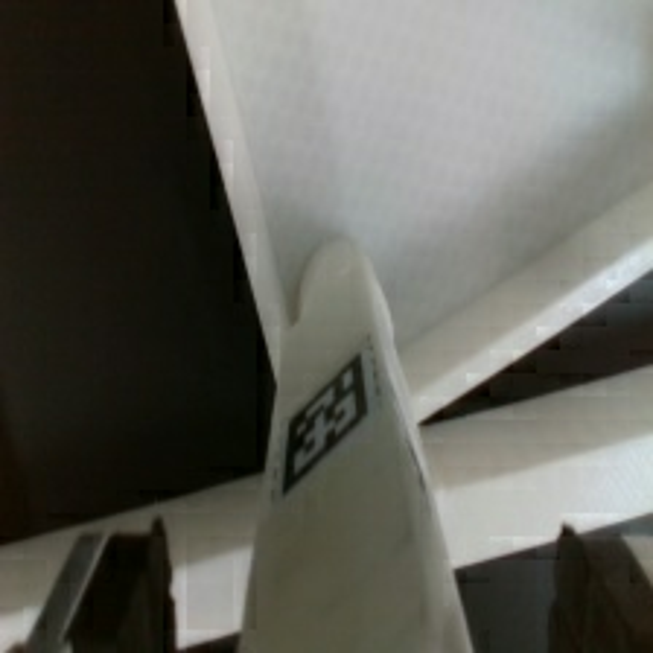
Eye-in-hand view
The estimated depth of the surface at x=120, y=473 from the camera is 19 centimetres.
From where the picture was taken, the surface at x=307, y=613 is about 7 centimetres away.
The image puts the surface at x=103, y=567 at a depth of 8 centimetres.
Relative to the camera, the surface at x=228, y=138 sits at a depth of 15 centimetres.
The surface at x=532, y=514 has a depth from the camera of 18 centimetres.
From where the picture was taken, the surface at x=441, y=199 is about 18 centimetres away.
